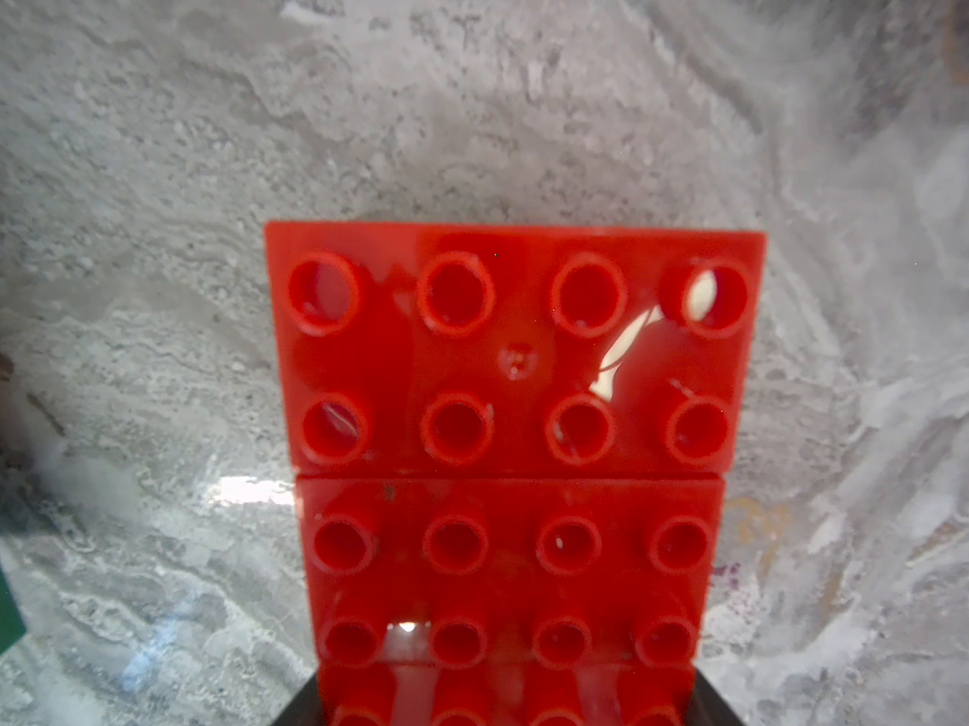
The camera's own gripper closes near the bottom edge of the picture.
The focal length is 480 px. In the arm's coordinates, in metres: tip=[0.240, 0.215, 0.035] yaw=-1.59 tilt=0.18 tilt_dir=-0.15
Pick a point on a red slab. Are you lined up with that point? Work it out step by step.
Red slab: at (510, 445)
Spot straight below the gripper: (502, 695)
Gap right in the image ≈ 0.001 m
Gap up in the image ≈ 0.054 m
Image right, in the arm's axes = (cos(yaw), sin(yaw)) = (cos(-1.59), sin(-1.59)) = (-0.019, -1.000)
Image up, in the arm's axes = (-sin(yaw), cos(yaw)) = (1.000, -0.019)
Move = gap right × image right + gap up × image up = 0.001 × (-0.019, -1.000) + 0.054 × (1.000, -0.019) = (0.054, -0.002) m
New position = tip + move = (0.240, 0.215) + (0.054, -0.002) = (0.294, 0.213) m
Length of the move = √(0.054² + (-0.002)²) = 0.054 m
Lined up (within 0.02 m)? 0.054 ≥ 0.02, so no
